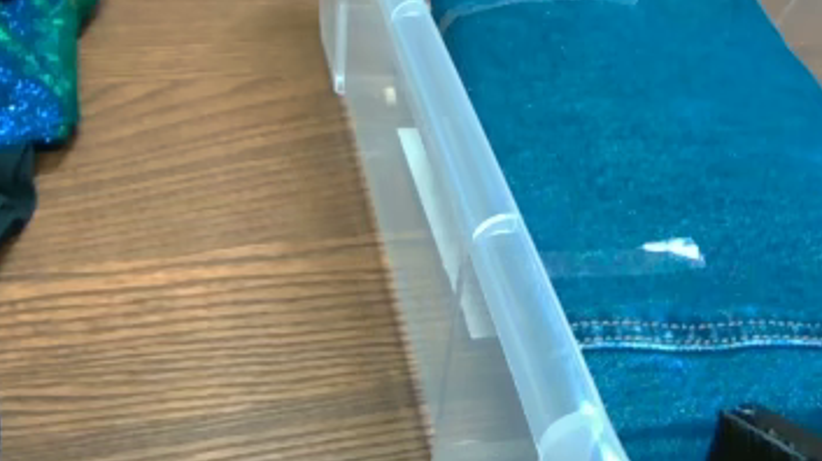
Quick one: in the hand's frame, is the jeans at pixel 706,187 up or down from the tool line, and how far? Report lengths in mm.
down by 56 mm

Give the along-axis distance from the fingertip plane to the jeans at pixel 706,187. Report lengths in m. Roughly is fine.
0.17 m

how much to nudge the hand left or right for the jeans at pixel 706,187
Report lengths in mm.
right by 127 mm

